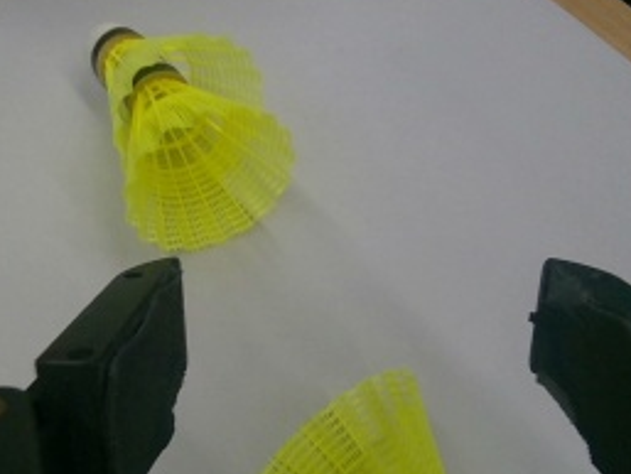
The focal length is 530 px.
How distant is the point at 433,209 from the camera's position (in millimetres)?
247

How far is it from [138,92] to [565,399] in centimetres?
17.2

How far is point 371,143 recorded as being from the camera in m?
0.260

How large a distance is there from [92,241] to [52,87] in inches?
3.23

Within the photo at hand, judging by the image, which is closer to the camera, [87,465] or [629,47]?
[87,465]

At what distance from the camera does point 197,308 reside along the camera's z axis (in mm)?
199

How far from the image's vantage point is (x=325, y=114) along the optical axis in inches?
10.38

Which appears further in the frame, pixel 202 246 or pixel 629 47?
pixel 629 47

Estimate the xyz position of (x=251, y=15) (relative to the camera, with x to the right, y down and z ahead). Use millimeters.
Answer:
(-34, -118, 289)

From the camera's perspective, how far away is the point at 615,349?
78 mm

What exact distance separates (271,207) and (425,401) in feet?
0.328

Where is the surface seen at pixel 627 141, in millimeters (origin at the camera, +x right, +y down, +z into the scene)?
(174, -53, 300)

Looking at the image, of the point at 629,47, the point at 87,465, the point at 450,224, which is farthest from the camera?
the point at 629,47

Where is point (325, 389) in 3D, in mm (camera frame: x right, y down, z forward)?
(4, 56, 193)

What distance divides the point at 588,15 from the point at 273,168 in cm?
29.9

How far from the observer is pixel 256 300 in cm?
20.6

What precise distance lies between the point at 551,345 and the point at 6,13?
0.277m

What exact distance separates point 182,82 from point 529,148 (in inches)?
7.13

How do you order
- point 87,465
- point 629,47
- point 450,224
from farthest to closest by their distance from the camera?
point 629,47 > point 450,224 > point 87,465

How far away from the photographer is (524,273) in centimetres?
23.9

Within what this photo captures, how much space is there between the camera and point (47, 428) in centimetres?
6.8

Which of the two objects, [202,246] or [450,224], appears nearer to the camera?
[202,246]

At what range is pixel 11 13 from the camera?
255 millimetres
